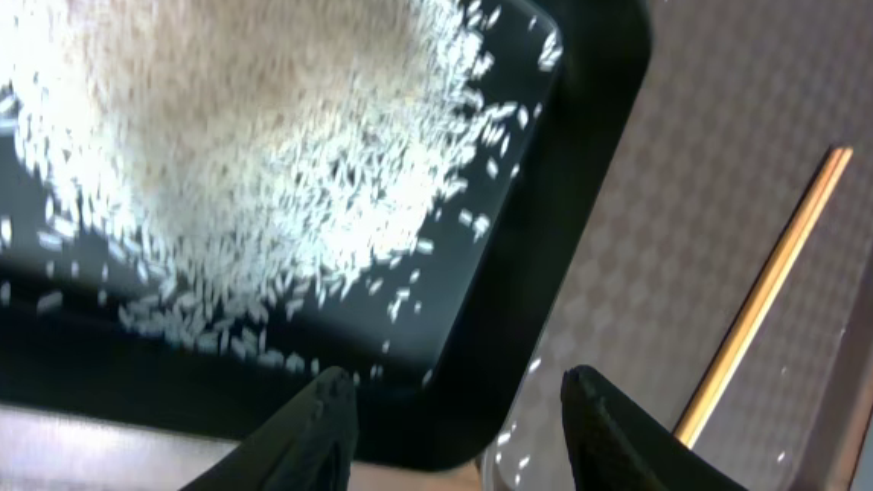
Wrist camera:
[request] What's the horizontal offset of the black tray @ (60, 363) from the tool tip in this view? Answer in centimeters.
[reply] left: 11 centimetres
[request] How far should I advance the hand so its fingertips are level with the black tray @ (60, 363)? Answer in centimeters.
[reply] about 3 centimetres
